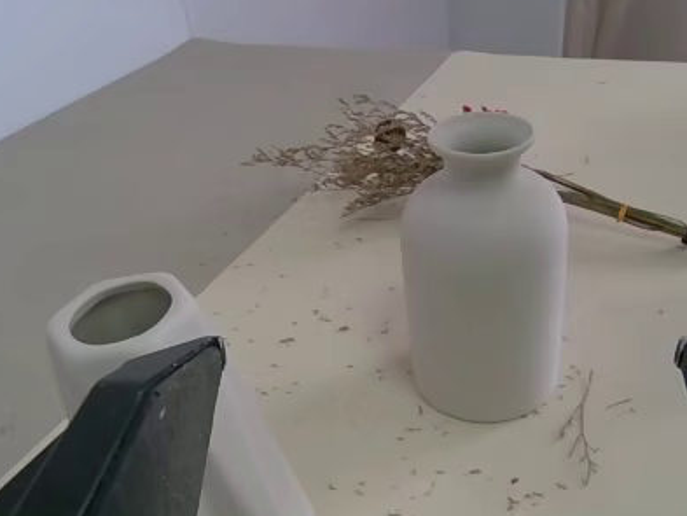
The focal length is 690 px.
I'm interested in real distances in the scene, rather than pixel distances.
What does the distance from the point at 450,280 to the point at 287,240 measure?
23.7cm

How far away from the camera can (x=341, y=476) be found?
0.321m

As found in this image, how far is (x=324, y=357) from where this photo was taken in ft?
1.297

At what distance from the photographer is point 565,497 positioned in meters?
0.293

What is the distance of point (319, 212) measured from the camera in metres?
0.544

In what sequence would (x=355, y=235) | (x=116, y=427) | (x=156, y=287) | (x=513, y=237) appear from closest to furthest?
(x=116, y=427), (x=156, y=287), (x=513, y=237), (x=355, y=235)

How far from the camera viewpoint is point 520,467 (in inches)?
12.21

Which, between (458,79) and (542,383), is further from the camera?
(458,79)

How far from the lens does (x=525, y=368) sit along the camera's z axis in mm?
318

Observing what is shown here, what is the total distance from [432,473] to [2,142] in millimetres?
649

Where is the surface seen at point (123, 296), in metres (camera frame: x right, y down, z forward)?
(-0.065, 0.012, 0.209)

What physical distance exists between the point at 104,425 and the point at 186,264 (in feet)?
1.443

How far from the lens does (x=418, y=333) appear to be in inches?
12.80

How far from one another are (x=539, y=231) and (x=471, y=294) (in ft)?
0.128

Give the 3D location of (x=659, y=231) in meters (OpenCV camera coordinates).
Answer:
(0.208, -0.017, 0.443)

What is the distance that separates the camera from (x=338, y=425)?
0.350 m

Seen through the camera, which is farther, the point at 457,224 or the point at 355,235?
the point at 355,235

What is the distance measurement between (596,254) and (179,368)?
40.5 centimetres

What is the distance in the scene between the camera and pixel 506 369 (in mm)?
315

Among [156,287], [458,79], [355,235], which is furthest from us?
[458,79]

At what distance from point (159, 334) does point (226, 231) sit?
350 millimetres

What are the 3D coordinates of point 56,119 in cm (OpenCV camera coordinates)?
(-32.3, -15.5, 80.8)

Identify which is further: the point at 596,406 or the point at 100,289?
the point at 596,406
